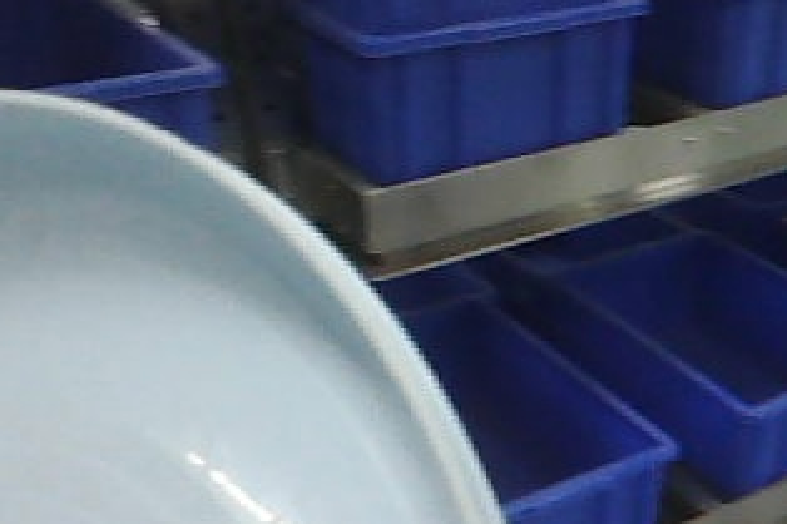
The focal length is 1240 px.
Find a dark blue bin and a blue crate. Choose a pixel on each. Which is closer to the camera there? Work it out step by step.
Dark blue bin: pixel (422, 104), depth ≈ 129.4 cm
Blue crate: pixel (760, 36), depth ≈ 154.9 cm
Compare the depths: 129.4 < 154.9
Closer to the camera: dark blue bin
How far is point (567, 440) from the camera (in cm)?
182.6
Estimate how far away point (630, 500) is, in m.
1.62
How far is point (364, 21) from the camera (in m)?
1.24
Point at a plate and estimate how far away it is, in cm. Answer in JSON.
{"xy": [109, 485], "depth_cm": 17.5}
